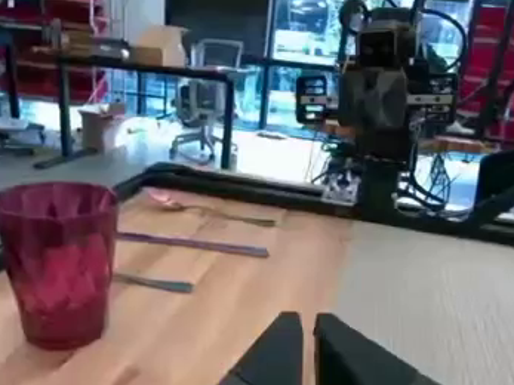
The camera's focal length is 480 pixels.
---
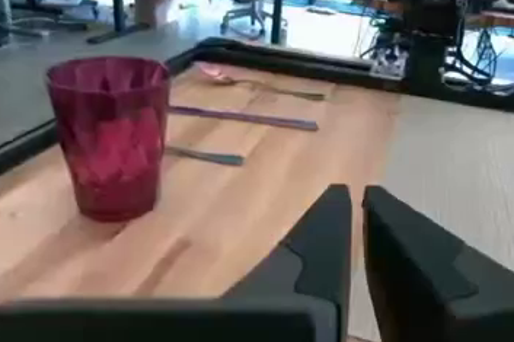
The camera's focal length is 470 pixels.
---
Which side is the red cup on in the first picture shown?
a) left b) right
a)
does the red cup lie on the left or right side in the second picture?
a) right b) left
b)
